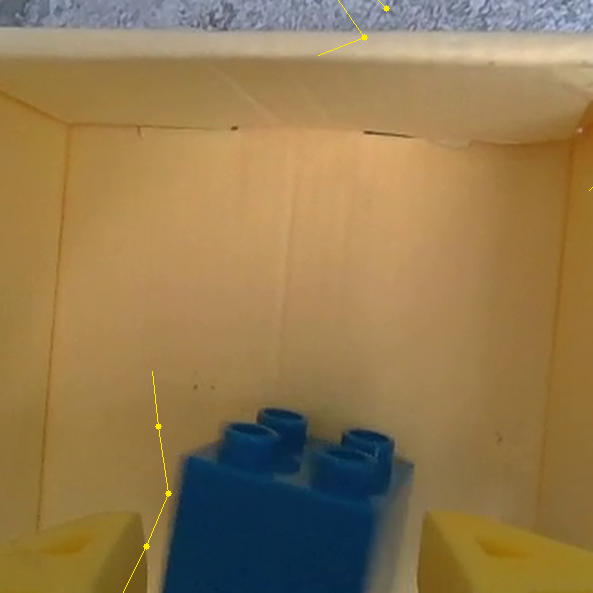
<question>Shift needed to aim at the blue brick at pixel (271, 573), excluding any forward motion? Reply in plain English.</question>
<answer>1 millimetre left and 11 millimetres down to line up with the blue brick at pixel (271, 573).</answer>
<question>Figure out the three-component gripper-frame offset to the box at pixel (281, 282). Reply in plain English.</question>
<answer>0 millimetres right, 11 millimetres up and 58 millimetres forward in the hand's frame.</answer>
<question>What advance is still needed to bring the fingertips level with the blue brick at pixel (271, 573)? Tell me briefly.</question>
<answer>The blue brick at pixel (271, 573): 7 millimetres.</answer>
